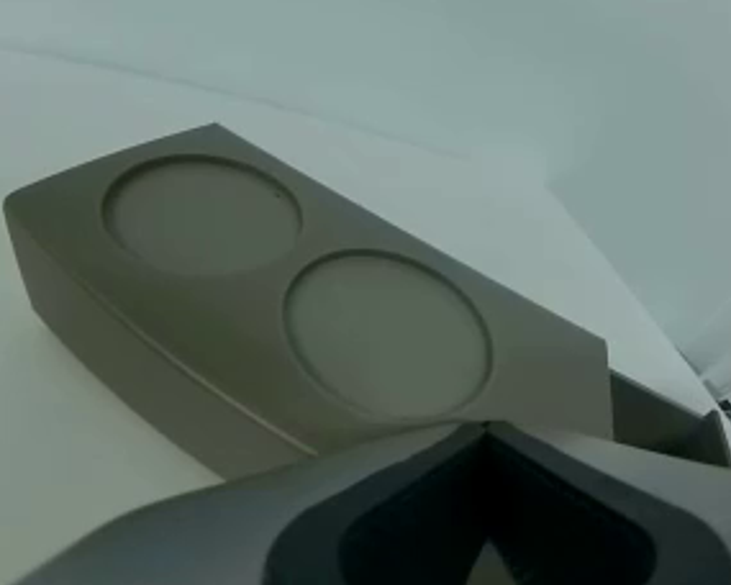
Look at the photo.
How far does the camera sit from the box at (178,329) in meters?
about 0.119 meters
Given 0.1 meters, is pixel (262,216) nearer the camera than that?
no
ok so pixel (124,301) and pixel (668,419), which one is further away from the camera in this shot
pixel (668,419)
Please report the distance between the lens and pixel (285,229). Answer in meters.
about 0.160 meters
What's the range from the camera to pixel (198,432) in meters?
about 0.139 meters
